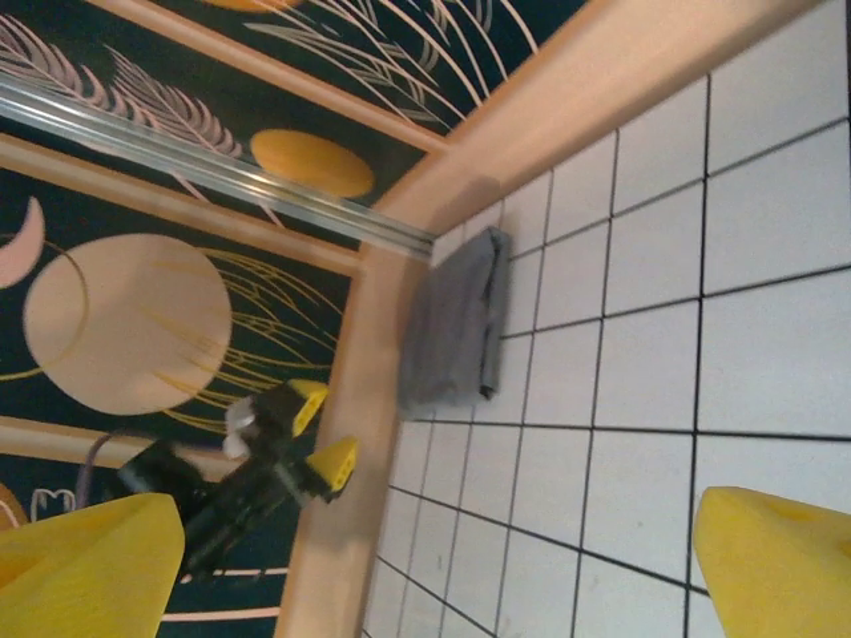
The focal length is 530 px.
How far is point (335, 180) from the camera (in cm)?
78.3
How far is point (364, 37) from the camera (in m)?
0.50
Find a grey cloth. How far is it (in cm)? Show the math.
Location: (450, 348)
Edges: (446, 404), (461, 248)
Span in pixels = sqrt((461 - 446)^2 + (404 - 248)^2) = 157 px
Real span: about 20.0 cm
Depth = focal length * real span / span in pixels = 530 * 20.0 / 157 = 67.5 cm
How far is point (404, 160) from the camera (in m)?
0.70
